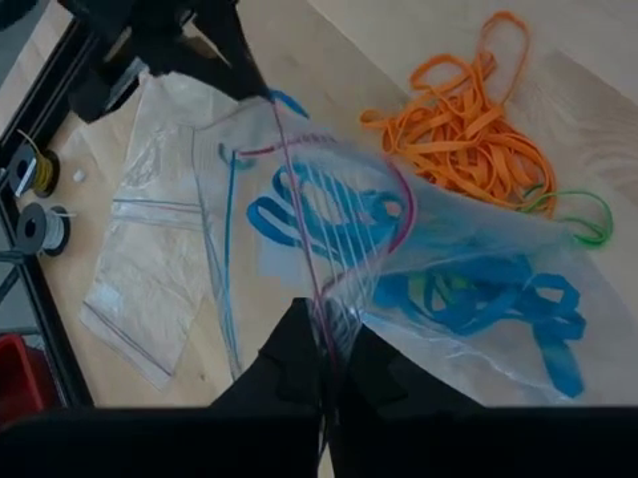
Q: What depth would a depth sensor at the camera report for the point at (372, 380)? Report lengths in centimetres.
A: Estimated at 6.7 cm.
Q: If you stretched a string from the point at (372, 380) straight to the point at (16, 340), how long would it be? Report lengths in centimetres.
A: Just about 146.7 cm.
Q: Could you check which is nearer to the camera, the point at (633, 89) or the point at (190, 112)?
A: The closer one is the point at (633, 89).
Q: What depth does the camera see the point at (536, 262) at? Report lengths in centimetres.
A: Somewhere near 28.6 cm.
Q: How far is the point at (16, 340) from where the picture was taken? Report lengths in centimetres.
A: The camera is 118.9 cm from the point at (16, 340).
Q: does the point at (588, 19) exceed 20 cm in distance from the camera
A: yep
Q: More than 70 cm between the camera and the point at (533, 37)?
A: nope
